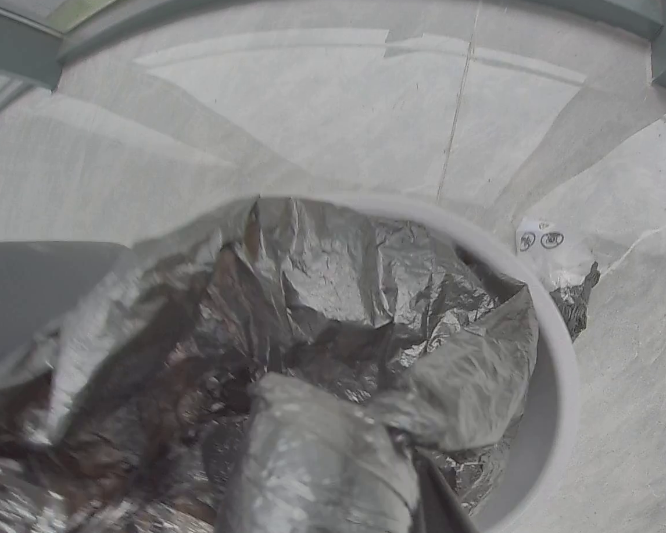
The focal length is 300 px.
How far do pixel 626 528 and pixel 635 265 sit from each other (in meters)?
0.46

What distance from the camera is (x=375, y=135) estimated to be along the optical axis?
1.256ft

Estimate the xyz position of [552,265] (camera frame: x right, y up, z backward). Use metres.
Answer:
(0.217, 0.006, -0.248)

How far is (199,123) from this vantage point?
0.49m

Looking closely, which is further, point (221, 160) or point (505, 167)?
point (221, 160)

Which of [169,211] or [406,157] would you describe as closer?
[406,157]

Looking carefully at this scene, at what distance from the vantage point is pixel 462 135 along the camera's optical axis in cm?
34.3

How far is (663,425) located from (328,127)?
0.66m

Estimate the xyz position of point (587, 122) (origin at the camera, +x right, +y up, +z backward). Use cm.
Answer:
(31.5, 19.9, -28.3)

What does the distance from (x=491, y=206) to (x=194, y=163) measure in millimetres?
461

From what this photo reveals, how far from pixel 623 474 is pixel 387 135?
61.4 cm

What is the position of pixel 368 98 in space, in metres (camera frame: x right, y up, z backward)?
(0.040, 0.230, -0.386)

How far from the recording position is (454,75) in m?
0.34

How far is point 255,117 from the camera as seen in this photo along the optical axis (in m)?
0.45

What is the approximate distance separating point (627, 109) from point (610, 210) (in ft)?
0.50

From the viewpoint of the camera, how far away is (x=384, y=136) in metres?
0.38

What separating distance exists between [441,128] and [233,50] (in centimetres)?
39.0

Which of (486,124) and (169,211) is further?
(169,211)

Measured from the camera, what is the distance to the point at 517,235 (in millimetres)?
309

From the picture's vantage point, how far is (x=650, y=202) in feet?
0.83

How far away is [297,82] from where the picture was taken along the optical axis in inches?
16.70
